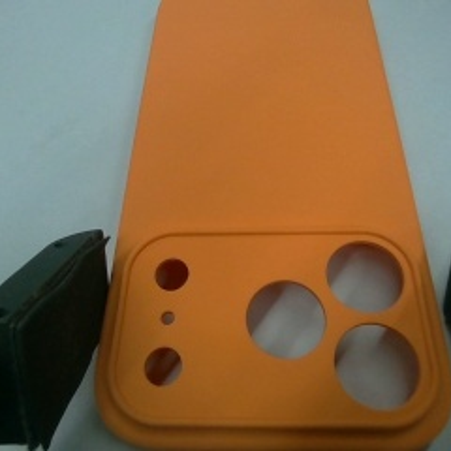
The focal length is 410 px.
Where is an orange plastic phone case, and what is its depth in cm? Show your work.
Location: (269, 181)
Edges: (121, 224), (418, 224)
Size in pixels = 418 - 121 = 297 px
Real size ≈ 6.6 cm
Depth = focal length * real size / size in pixels = 410 * 6.6 / 297 = 9.1 cm
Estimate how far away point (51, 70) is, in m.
0.148
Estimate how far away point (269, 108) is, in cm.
10.7
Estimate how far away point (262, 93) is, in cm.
11.1
